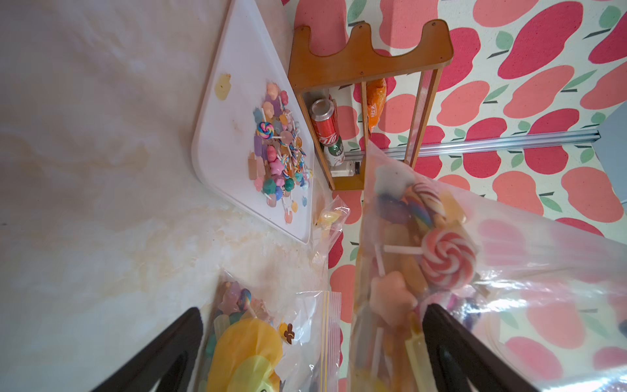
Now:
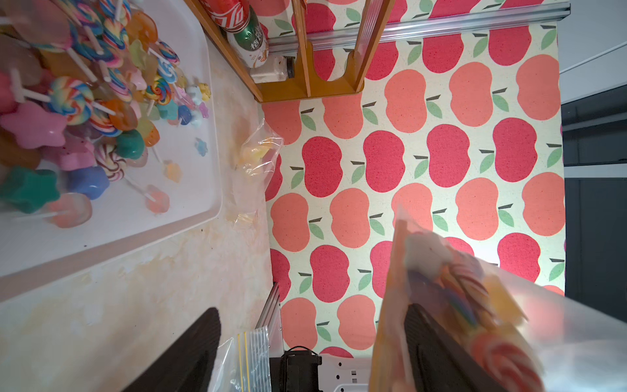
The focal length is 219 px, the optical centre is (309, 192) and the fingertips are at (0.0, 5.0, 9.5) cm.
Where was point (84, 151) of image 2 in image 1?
[279, 175]
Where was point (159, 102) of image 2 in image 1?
[297, 171]
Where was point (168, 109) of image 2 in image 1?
[299, 176]
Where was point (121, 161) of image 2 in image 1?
[284, 190]
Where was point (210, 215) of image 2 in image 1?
[303, 242]
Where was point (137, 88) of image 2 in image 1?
[294, 163]
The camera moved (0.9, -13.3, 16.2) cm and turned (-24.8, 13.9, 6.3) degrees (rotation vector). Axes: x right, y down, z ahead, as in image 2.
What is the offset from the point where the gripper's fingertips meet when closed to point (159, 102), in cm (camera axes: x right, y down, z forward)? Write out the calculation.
Match in image 1: (297, 171)
Lens distortion: small
Corrected for the turn = (297, 171) rotated by (24.8, -13.9, -6.3) degrees = (226, 65)
Parallax in x = 226 - 159 = 67 px
Pixels from centre = 226 - 309 = -83 px
Depth = (focal length * move right - pixels from centre * move ahead) / parallax = (219 * 0.9 - (-83) * 16.2) / 67 = (197.1 - (-1344.6)) / 67 = 1541.7 / 67 = 23.0 cm
Right of the camera ≈ -15.8 cm
Down from the camera ≈ -8.9 cm
Offset = (right, down, depth) - fingertips = (-15.8, -8.9, 23.0) - (0.0, 5.0, 9.5) = (-15.8, -13.9, 13.5) cm
Would closing now pinch that exact spot? no
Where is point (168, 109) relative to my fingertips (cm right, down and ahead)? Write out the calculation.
Match in image 1: (299, 176)
Lens distortion: small
Corrected for the turn = (299, 176) rotated by (24.8, -13.9, -6.3) degrees = (230, 72)
Parallax in x = 230 - 168 = 62 px
Pixels from centre = 230 - 309 = -79 px
Depth = (focal length * move right - pixels from centre * move ahead) / parallax = (219 * 0.9 - (-79) * 16.2) / 62 = (197.1 - (-1279.8)) / 62 = 1476.9 / 62 = 23.8 cm
Right of the camera ≈ -15.2 cm
Down from the camera ≈ -8.4 cm
Offset = (right, down, depth) - fingertips = (-15.2, -8.4, 23.8) - (0.0, 5.0, 9.5) = (-15.2, -13.4, 14.3) cm
Would closing now pinch that exact spot? no
